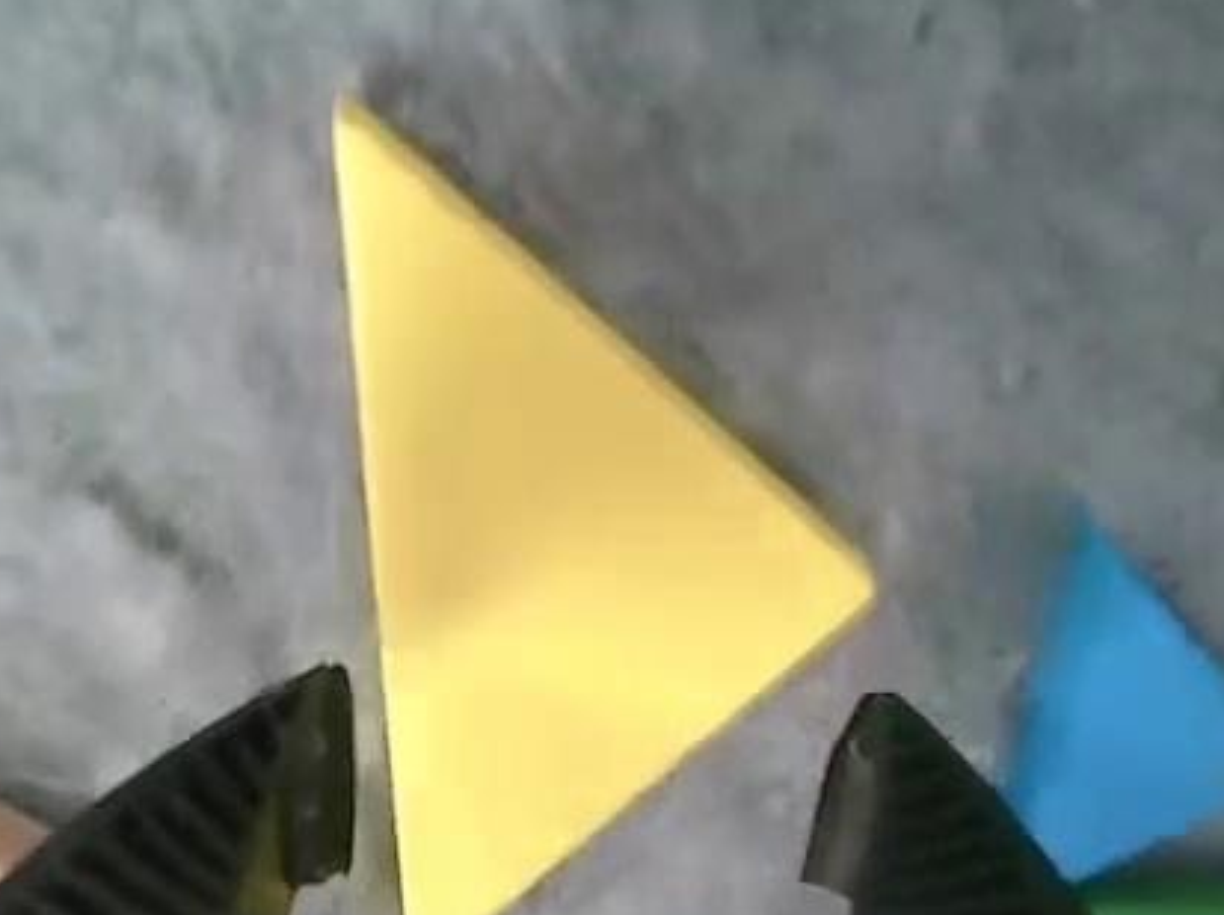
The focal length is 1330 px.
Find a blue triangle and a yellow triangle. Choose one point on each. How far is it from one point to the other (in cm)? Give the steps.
Blue triangle: at (1142, 741), depth: about 13.7 cm
Yellow triangle: at (600, 575), depth: about 13.4 cm
Gap across the image: about 5.8 cm
Depth gap = 13.7 - 13.4 = 0.3 cm
Straight-line distance = sqrt(gap across the image^2 + depth gap^2) = sqrt(5.8^2 + 0.3^2) = 5.8 cm
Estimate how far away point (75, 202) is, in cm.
12.5
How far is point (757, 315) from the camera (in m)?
0.128
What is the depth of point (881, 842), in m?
0.103
